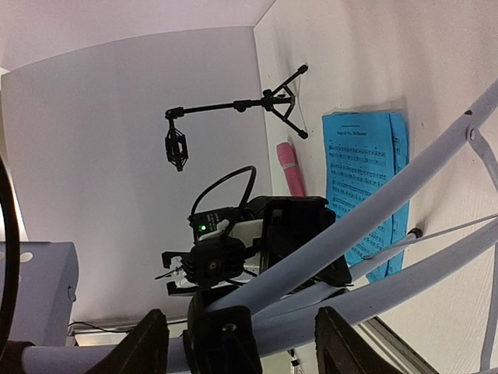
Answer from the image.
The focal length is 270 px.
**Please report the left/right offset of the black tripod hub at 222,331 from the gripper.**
0.8 centimeters to the left

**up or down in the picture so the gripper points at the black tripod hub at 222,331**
down

